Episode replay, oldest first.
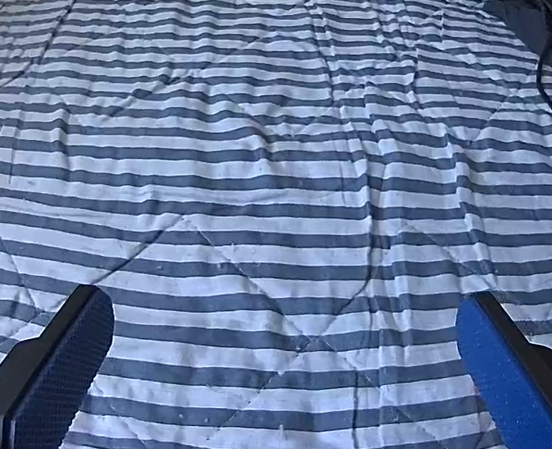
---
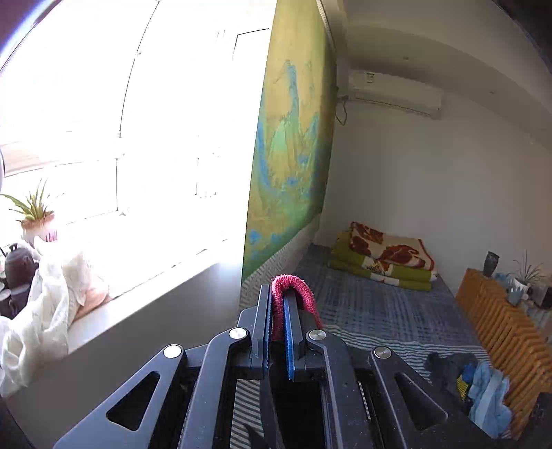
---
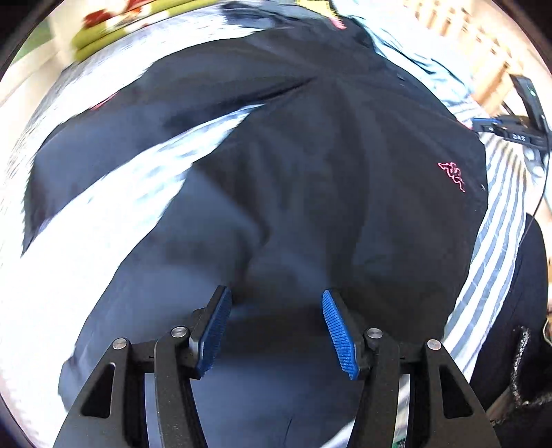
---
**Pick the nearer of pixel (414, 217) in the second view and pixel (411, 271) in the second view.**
That's pixel (411, 271) in the second view.

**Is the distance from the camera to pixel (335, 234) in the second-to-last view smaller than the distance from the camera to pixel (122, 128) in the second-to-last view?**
No.

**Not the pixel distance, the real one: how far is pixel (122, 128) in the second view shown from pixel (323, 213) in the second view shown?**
approx 186.8 cm

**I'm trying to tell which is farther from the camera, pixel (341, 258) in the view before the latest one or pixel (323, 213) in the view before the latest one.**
My answer is pixel (323, 213) in the view before the latest one.

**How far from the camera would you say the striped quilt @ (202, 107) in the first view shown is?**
About 38.0 cm.

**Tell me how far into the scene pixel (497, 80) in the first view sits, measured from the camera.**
About 42.9 cm from the camera.

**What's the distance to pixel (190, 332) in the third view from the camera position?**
7.5 cm or so.

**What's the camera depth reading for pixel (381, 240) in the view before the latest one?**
162.4 cm, roughly.

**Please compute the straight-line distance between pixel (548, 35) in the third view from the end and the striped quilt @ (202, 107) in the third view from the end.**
Roughly 38.3 cm.

